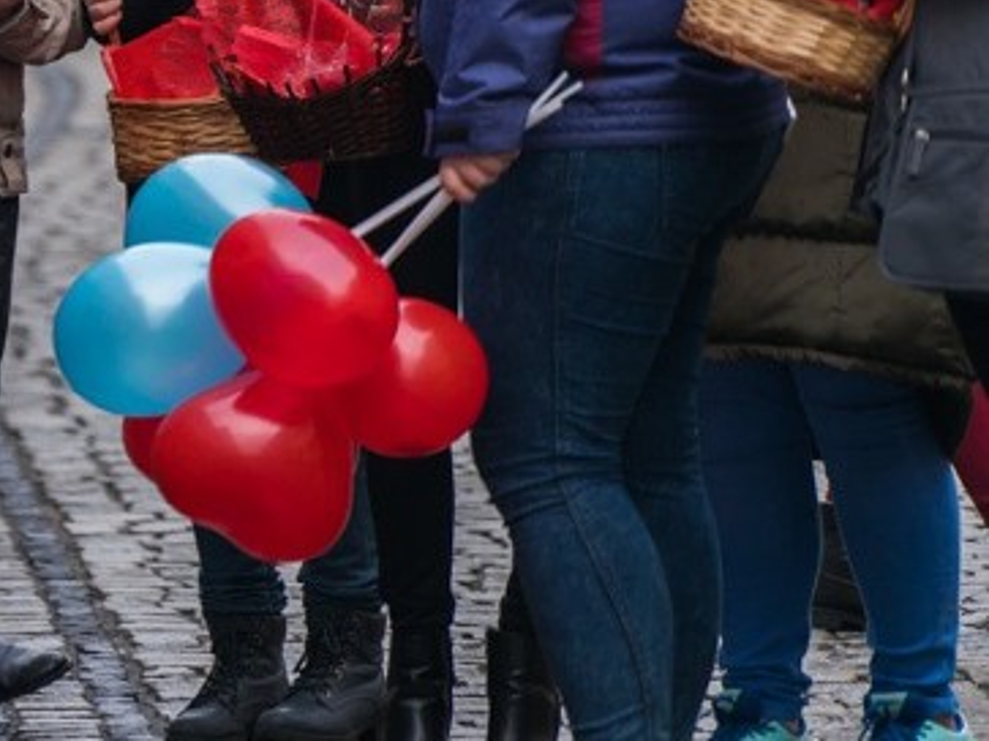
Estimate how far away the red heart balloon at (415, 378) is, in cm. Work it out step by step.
Edges: (414, 297), (414, 459)
Actual span ≈ 19.3 cm
Span in pixels = 459 - 297 = 162 px
Focal length ≈ 9560 px
Depth = focal length × actual span / span in pixels = 9560 × 19.3 / 162 = 1138.9 cm
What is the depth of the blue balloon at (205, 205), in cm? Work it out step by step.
Edges: (128, 201), (310, 205)
Actual span ≈ 22.7 cm
Span in pixels = √((310 - 128)² + (205 - 201)²) = 182 px
Depth = focal length × actual span / span in pixels = 9560 × 22.7 / 182 = 1192.4 cm
